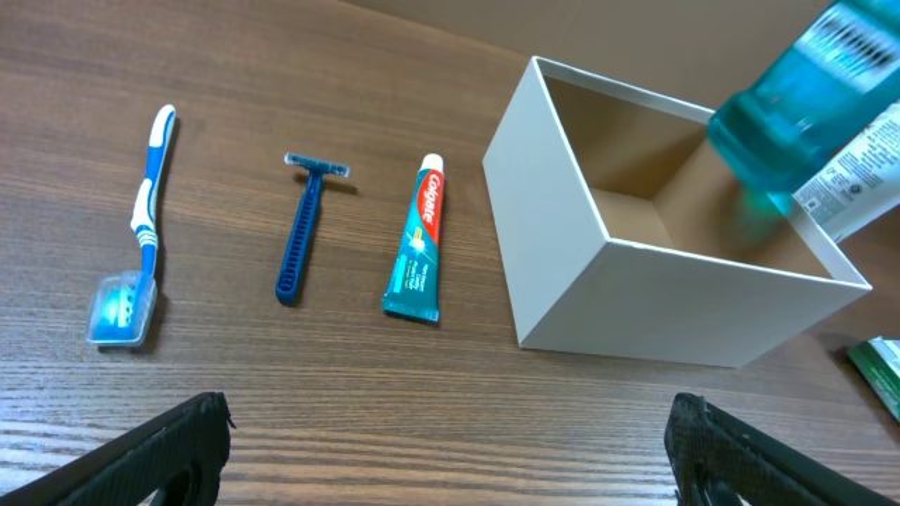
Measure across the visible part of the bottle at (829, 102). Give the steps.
True size ~ 6.4 cm
Endpoints: (785, 53), (858, 133)
Apparent size = sqrt((858 - 785)**2 + (133 - 53)**2) = 108 px
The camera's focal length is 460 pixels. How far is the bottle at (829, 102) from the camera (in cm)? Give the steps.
Depth = focal length * true size / apparent size = 460 * 6.4 / 108 = 27.3 cm
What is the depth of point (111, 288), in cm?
21.6
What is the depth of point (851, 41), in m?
0.251
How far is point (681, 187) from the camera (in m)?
0.418
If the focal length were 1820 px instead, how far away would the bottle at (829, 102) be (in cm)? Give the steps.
Depth = focal length * true size / apparent size = 1820 * 6.4 / 108 = 107.9 cm
